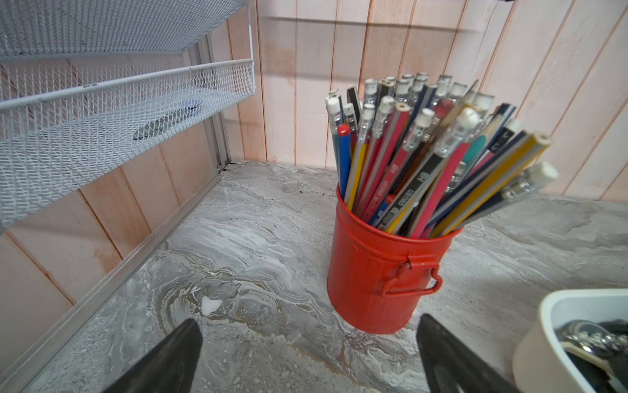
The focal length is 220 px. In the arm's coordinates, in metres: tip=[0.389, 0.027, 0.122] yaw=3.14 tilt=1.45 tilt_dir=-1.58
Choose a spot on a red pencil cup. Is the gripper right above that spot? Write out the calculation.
Red pencil cup: pixel (374, 278)
Spot straight below the gripper: below the picture
Error right in the picture ≈ 0.048 m
Error up in the picture ≈ 0.052 m
Picture right, in the arm's axes = (cos(yaw), sin(yaw)) = (cos(3.14), sin(3.14)) = (-1.000, 0.002)
Picture up, in the arm's axes = (-sin(yaw), cos(yaw)) = (-0.002, -1.000)
Move = error right × picture right + error up × picture up = 0.048 × (-1.000, 0.002) + 0.052 × (-0.002, -1.000) = (-0.048, -0.052) m
New position = tip + move = (0.389, 0.027) + (-0.048, -0.052) = (0.341, -0.025) m
Length of the move = √((-0.048)² + (-0.052)²) = 0.071 m
Lined up (within 0.02 m)? 0.071 ≥ 0.02, so no
